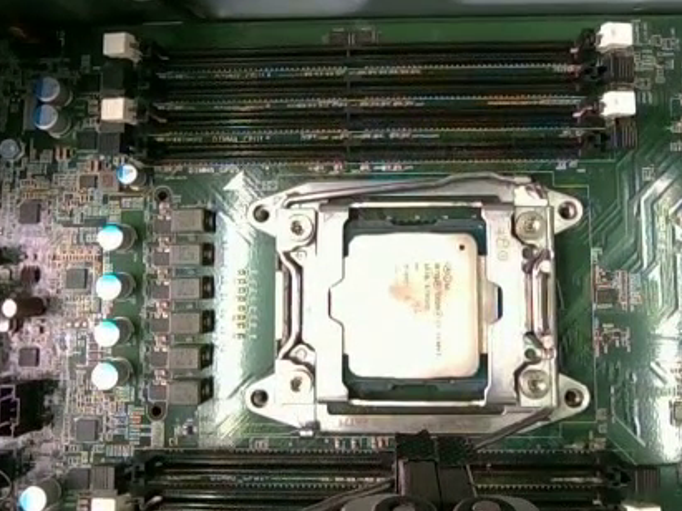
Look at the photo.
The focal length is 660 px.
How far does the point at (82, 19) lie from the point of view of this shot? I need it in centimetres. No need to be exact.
22 cm.

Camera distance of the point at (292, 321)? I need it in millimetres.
199 mm.

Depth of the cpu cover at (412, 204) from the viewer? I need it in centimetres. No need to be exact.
20 cm.

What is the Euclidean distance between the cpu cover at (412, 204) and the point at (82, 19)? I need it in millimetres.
124 mm.

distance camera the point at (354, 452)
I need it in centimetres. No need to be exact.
20 cm.

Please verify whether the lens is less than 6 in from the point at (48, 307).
No.

